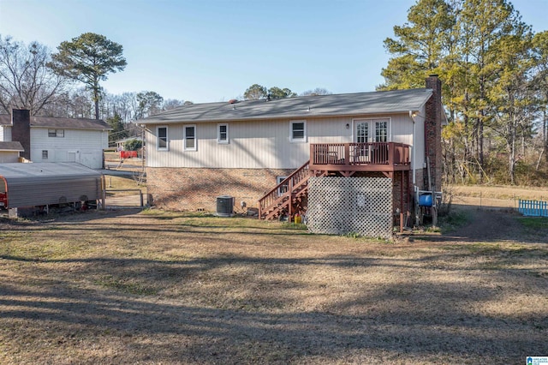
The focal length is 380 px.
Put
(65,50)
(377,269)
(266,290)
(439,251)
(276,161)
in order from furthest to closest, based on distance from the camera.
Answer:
(65,50), (276,161), (439,251), (377,269), (266,290)

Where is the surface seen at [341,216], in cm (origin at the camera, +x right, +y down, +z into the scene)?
(236, 119, 1346)

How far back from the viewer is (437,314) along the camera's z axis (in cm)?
629

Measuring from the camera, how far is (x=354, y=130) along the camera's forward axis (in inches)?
621

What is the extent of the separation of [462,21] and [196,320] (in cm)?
3528

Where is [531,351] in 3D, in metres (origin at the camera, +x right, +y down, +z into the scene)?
(3.34, 2.20, 4.97)

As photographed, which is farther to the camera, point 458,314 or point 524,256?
point 524,256

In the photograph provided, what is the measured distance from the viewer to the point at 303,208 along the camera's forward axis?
15992mm

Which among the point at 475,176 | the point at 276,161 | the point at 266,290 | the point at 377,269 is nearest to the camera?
the point at 266,290

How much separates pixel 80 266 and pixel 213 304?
4.35 meters

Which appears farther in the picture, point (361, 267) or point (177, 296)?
point (361, 267)

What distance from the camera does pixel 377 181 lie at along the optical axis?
12.8m

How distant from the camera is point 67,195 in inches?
735

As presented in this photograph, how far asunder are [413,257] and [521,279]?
2.63 metres

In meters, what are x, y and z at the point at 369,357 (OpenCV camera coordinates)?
(1.20, 2.20, 4.81)

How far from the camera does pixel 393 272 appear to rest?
348 inches

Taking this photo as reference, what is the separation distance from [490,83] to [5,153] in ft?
137

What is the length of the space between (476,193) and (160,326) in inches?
1133

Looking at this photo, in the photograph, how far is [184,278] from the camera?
8273mm

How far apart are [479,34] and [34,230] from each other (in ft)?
114

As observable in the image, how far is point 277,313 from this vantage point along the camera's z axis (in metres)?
6.37

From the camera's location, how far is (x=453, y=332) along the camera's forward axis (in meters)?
5.60

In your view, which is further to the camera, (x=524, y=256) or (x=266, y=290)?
(x=524, y=256)
